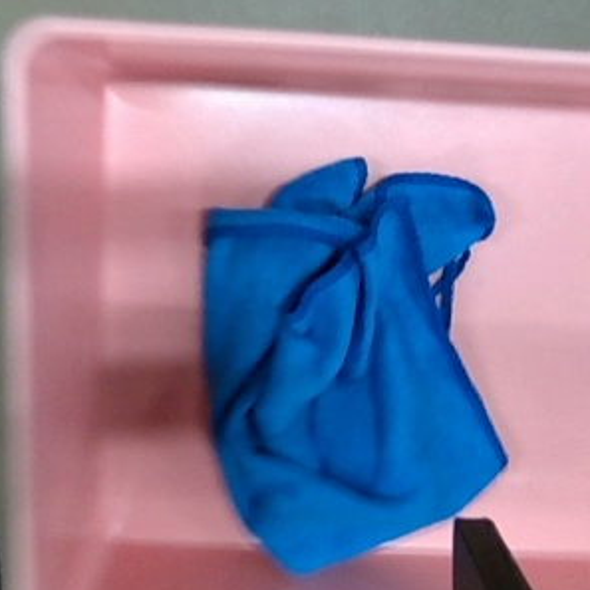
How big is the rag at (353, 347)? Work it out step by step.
Physical span ≈ 17.2 cm
Endpoints: (344, 160), (363, 553)
Span in the image = √((363 - 344)² + (553 - 160)²) = 393 px
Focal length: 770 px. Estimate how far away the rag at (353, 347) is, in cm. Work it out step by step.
Distance from the camera = focal length × physical span / span in the image = 770 × 17.2 / 393 = 33.7 cm
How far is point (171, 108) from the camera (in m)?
0.328
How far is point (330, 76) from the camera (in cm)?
30.4
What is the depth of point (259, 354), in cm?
32.6
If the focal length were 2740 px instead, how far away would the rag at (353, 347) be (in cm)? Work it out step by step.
Distance from the camera = focal length × physical span / span in the image = 2740 × 17.2 / 393 = 119.9 cm
